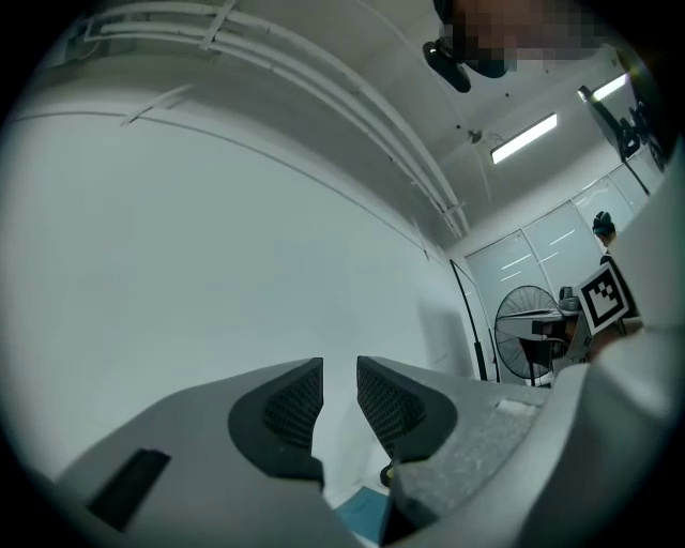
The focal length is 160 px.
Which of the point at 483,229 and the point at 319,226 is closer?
the point at 319,226

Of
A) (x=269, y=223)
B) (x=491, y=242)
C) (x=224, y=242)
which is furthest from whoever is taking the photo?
(x=491, y=242)

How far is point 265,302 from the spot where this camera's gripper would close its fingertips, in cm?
40.7

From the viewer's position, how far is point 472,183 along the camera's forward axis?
2357 mm

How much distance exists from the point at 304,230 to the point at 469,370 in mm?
2132

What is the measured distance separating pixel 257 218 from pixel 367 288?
0.564 metres

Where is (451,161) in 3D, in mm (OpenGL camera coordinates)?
(1761, 1842, -2010)

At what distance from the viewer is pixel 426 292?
1.270m

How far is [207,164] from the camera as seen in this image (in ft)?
1.493

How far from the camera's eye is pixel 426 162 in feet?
4.346

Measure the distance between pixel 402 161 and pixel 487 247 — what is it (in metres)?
2.123

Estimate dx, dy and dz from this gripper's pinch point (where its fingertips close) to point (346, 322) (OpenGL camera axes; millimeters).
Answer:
(6, -133, -495)

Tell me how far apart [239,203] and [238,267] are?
0.841 feet

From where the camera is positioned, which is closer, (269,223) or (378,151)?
(269,223)

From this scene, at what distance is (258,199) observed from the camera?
1.857 feet

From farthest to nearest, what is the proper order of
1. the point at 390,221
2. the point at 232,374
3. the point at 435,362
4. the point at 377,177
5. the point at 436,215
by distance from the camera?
the point at 436,215 → the point at 377,177 → the point at 390,221 → the point at 435,362 → the point at 232,374

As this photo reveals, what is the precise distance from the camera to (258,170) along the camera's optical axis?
2.048 feet

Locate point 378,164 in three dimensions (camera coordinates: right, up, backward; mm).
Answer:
(540, 1666, -2137)

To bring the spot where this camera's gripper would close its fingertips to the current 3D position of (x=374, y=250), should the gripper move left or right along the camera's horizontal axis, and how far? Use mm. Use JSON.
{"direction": "right", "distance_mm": 184}

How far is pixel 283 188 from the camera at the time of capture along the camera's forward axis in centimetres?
67.9

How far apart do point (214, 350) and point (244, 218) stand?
424 mm

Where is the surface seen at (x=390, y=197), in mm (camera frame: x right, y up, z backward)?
(588, 953, -1847)

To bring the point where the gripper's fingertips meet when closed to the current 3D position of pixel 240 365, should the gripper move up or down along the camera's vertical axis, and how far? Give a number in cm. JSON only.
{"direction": "down", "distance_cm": 17.3}

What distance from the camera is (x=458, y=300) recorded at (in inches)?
79.76

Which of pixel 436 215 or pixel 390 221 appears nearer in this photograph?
pixel 390 221

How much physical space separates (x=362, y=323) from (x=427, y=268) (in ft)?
4.065

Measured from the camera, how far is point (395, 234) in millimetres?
1338
